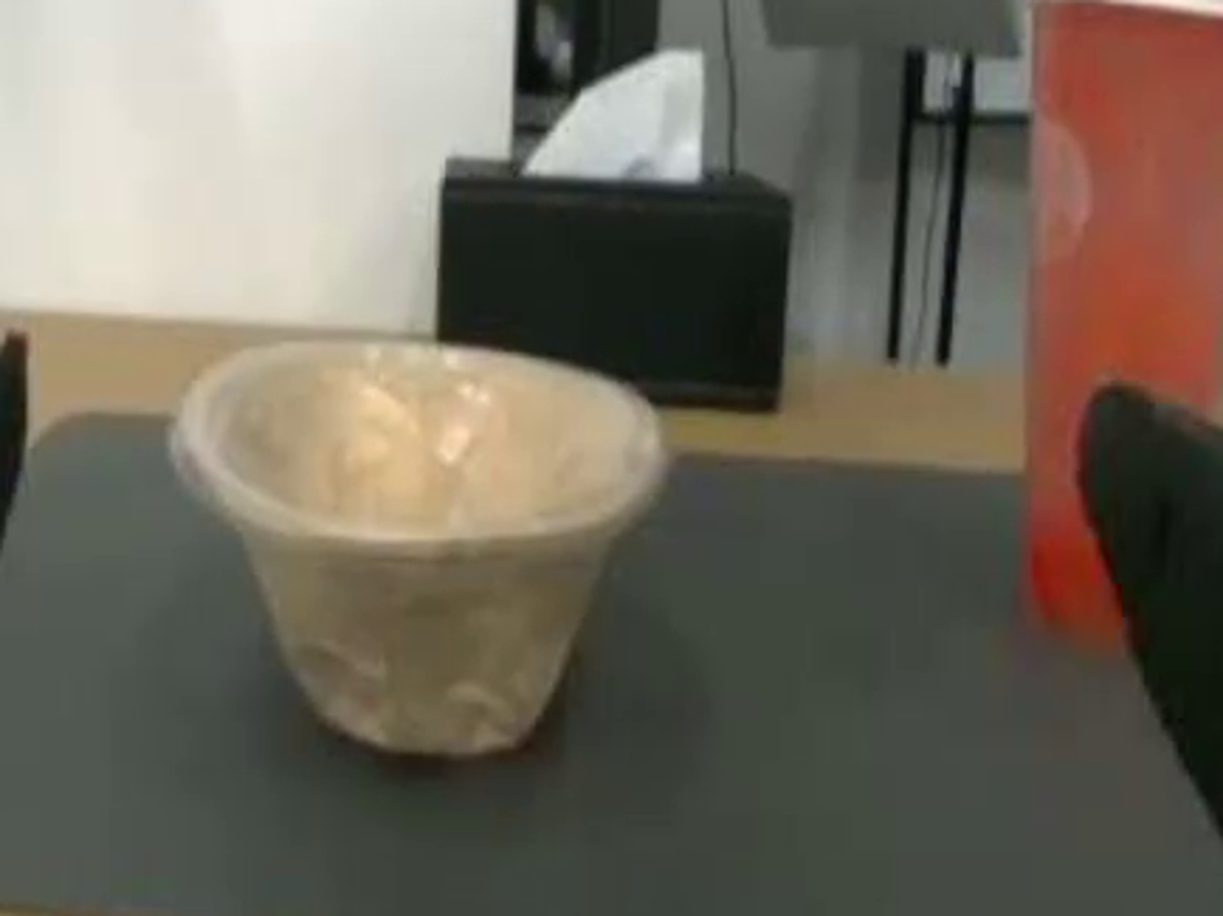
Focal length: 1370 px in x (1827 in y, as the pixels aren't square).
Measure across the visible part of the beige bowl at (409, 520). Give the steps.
Physical span: about 13.3 cm
Opposite edges: (185, 406), (583, 610)
Apparent span = sqrt((583 - 185)^2 + (610 - 406)^2) = 447 px
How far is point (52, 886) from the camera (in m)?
0.350
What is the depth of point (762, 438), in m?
0.709
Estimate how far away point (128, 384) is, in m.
0.780
